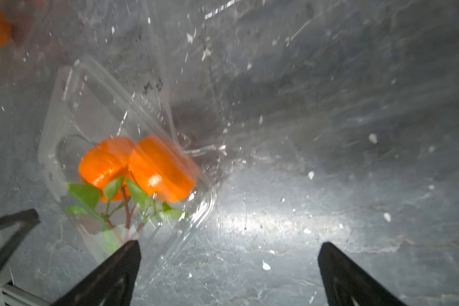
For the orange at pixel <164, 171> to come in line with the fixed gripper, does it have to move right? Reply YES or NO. YES
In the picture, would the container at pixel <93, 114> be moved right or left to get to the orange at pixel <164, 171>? right
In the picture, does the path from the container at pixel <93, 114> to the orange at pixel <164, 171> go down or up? down
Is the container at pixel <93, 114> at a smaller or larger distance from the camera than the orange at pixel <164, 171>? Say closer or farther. farther
